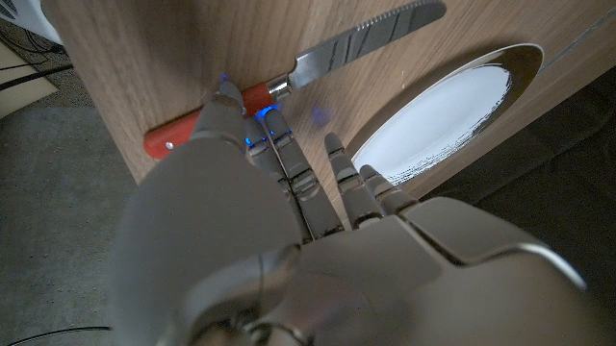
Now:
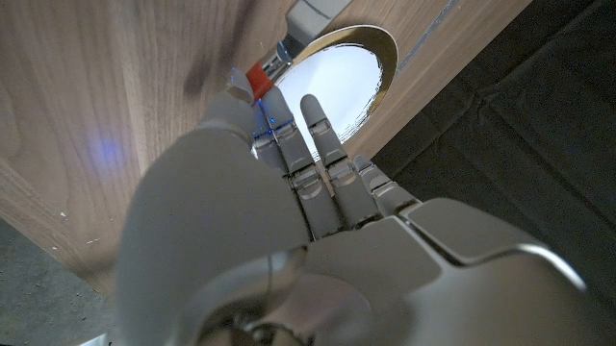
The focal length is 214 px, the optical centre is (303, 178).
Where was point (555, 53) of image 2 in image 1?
out of view
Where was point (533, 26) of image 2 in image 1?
out of view
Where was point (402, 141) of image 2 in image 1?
[495, 161]
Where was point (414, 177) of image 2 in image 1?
[509, 203]
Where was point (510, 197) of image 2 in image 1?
out of view
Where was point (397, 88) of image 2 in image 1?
[512, 105]
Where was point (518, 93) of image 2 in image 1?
out of view
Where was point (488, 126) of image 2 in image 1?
out of view
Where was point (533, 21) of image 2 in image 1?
out of view
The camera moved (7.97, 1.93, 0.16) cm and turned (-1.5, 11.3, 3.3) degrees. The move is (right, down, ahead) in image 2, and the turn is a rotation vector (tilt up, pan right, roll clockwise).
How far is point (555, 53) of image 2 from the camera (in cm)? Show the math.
In image 1: out of view, so can't triangulate
Estimated depth ≈ 38.4 cm
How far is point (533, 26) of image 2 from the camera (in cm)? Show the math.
In image 1: out of view, so can't triangulate
Estimated depth ≈ 39.6 cm
